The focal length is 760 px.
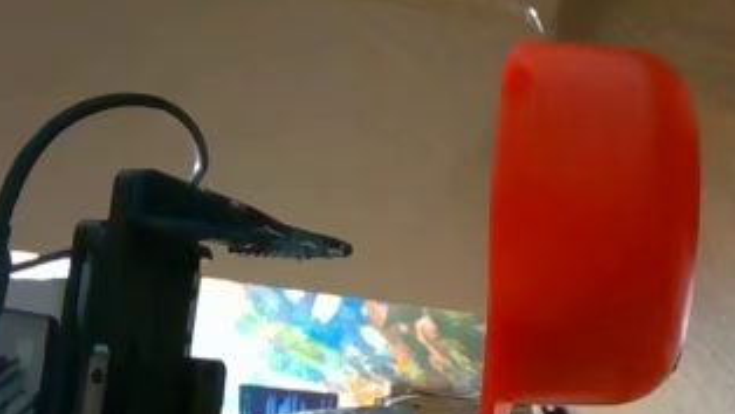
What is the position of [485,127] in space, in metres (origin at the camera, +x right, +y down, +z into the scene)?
(0.154, -0.102, 0.983)

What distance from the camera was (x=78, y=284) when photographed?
1.005 ft

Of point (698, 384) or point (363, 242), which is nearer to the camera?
point (698, 384)

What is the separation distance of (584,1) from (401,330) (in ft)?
6.655

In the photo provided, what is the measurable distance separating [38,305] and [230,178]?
0.722m

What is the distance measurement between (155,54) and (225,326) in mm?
1851

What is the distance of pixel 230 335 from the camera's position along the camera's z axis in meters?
2.723

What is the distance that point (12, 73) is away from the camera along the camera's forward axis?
988 mm

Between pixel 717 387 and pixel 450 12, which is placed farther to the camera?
pixel 450 12

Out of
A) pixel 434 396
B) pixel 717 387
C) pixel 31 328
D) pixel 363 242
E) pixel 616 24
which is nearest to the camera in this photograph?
pixel 31 328

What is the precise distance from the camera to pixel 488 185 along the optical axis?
3.308 ft

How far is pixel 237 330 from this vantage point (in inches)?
107.00

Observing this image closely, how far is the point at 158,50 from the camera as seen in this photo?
3.198 feet

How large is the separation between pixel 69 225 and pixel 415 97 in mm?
470

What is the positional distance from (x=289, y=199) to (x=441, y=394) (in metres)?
1.947

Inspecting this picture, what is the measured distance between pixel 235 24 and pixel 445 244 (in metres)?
0.377

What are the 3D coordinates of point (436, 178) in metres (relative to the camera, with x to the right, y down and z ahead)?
(0.093, -0.036, 1.008)

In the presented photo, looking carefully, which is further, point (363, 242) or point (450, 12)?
point (363, 242)

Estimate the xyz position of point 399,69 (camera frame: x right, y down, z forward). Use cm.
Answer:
(4.3, -16.9, 96.5)

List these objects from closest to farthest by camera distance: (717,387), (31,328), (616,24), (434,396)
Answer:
(31,328), (717,387), (616,24), (434,396)

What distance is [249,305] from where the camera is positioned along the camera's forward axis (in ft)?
8.834

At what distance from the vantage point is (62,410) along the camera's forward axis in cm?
29.3

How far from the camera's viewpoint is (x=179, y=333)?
328 millimetres
